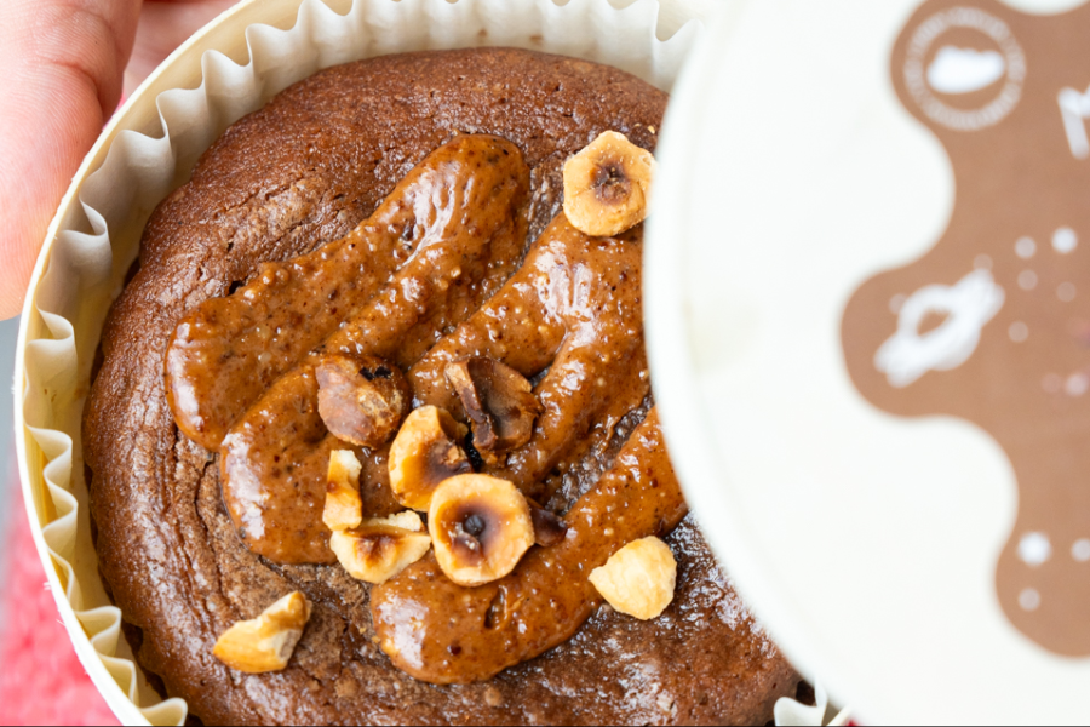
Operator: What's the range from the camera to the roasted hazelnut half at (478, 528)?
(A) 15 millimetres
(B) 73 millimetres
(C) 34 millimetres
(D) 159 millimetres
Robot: D
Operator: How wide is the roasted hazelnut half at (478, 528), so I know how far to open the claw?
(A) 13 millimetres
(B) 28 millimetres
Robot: A
